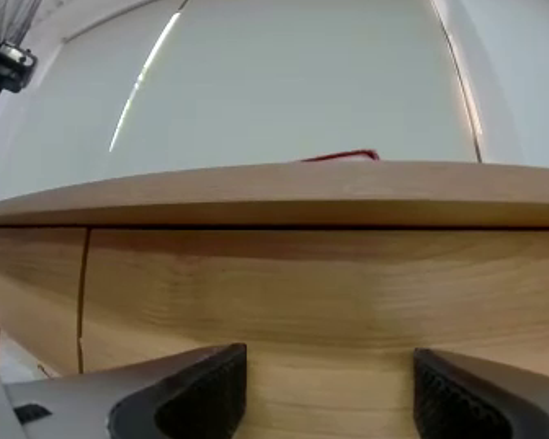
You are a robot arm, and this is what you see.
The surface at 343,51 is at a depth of 41.2in.
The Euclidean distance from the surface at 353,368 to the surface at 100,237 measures 6.1in.
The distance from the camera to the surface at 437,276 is 3.7in.
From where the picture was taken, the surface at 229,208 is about 4.0in away.
